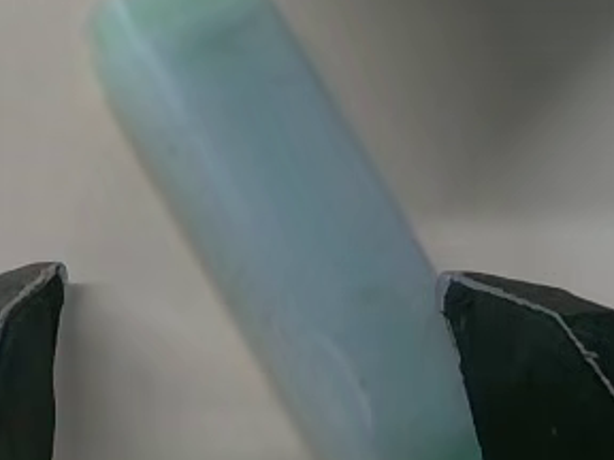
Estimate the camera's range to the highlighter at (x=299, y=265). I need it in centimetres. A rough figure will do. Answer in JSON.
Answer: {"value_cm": 11}
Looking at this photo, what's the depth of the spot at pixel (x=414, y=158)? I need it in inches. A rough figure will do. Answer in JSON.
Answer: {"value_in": 5}
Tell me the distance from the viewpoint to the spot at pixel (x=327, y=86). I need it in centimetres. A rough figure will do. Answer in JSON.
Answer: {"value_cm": 12}
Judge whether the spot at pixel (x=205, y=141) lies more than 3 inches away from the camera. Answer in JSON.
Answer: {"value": true}
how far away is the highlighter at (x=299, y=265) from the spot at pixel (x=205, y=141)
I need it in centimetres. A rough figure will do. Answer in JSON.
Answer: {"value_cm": 2}
